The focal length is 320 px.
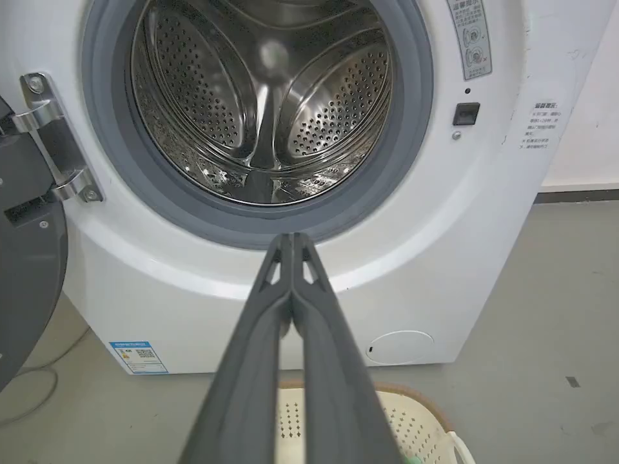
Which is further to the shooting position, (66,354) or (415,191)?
(66,354)

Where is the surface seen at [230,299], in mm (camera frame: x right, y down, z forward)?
(-114, 96, 443)

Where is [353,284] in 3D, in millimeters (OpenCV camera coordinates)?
(58, 73, 435)

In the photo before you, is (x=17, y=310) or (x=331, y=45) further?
(x=331, y=45)

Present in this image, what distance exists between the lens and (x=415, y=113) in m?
0.307

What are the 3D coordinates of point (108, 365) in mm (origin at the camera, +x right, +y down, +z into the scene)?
(-419, 278, 630)

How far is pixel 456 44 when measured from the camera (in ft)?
0.894

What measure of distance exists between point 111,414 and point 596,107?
4.367 ft

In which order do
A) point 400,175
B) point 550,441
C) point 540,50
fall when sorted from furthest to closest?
1. point 550,441
2. point 400,175
3. point 540,50

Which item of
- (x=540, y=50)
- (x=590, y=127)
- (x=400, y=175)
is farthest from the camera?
(x=590, y=127)

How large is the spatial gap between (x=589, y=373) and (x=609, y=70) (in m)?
0.724

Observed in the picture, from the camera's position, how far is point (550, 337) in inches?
25.56

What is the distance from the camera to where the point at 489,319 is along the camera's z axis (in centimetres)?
68.8

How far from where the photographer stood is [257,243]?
1.339 feet

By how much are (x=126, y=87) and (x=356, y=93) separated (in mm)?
471

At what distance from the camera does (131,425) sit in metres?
0.541

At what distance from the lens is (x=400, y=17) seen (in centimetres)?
25.4

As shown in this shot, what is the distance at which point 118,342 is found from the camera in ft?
1.672

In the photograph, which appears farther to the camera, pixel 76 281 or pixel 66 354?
pixel 66 354

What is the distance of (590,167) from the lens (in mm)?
918

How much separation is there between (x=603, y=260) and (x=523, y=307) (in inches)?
12.08

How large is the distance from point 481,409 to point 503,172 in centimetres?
43.8

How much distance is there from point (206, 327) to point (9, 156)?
33.3 centimetres
